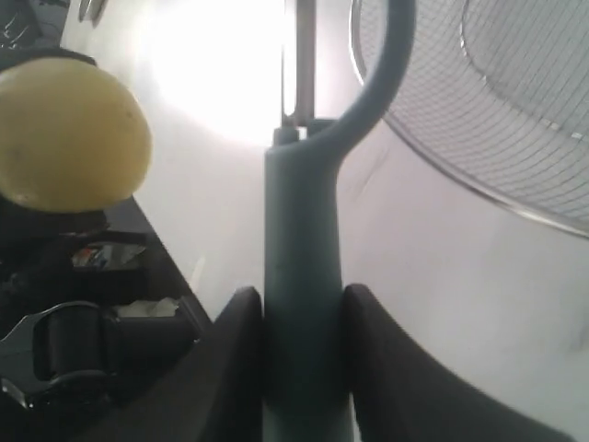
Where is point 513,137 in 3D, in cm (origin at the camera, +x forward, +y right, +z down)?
(26.6, 12.8, -3.6)

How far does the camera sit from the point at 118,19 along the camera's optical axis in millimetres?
1127

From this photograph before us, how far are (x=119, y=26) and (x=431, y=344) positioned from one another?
109.1 cm

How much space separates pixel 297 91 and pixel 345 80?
29.5 centimetres

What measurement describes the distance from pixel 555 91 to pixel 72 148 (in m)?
0.25

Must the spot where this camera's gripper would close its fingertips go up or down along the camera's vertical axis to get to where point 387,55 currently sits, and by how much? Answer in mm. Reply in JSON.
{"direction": "up", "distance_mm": 69}

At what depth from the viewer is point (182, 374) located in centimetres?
7.9

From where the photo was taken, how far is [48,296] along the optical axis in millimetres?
1016

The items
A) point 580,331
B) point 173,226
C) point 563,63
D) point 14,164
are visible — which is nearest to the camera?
point 14,164

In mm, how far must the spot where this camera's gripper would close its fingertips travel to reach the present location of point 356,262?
233

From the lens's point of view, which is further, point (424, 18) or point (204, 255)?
point (204, 255)

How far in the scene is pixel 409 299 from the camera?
0.30 metres

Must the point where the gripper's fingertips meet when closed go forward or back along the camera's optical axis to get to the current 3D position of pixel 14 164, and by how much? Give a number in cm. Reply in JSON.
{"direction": "forward", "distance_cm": 3.8}

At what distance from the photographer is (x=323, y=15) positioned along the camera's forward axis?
441mm

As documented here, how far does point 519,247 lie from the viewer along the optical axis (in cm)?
25.4

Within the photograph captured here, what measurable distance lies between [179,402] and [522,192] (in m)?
0.24

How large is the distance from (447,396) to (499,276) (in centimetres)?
21.6

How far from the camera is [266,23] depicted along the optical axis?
531mm

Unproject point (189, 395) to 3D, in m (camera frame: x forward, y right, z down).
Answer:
(0.072, -0.016, 0.031)

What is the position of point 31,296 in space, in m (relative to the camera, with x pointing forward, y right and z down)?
(0.990, -0.565, 0.209)

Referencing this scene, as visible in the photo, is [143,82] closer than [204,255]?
No

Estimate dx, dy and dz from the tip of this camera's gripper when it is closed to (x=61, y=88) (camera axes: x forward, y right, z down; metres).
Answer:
(0.039, -0.082, -0.072)

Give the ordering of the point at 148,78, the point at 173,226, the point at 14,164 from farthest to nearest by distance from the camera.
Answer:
1. the point at 148,78
2. the point at 173,226
3. the point at 14,164

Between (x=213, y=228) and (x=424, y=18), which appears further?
(x=213, y=228)

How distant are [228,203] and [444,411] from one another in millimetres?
472

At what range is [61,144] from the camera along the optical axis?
6.25 inches

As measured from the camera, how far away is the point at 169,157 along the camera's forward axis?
0.69m
